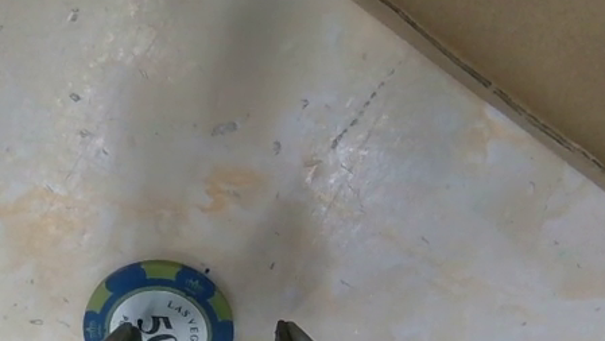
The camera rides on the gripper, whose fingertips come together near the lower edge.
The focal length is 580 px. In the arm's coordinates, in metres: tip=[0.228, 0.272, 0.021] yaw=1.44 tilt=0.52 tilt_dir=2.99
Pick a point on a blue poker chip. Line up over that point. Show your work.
Blue poker chip: pixel (158, 295)
Going straight down, the gripper lands at: (208, 322)
Offset right in the picture ≈ -0.013 m
Offset up in the picture ≈ 0.008 m
Picture right, in the arm's axes = (cos(yaw), sin(yaw)) = (cos(1.44), sin(1.44)) = (0.130, 0.991)
Picture up, in the arm's axes = (-sin(yaw), cos(yaw)) = (-0.991, 0.130)
Move = offset right × picture right + offset up × picture up = -0.013 × (0.130, 0.991) + 0.008 × (-0.991, 0.130) = (-0.010, -0.012) m
Goal = tip + move = (0.228, 0.272) + (-0.010, -0.012) = (0.218, 0.260) m
Length of the move = √((-0.010)² + (-0.012)²) = 0.016 m
Lined up before the move (within 0.02 m)? 0.016 < 0.02, so yes
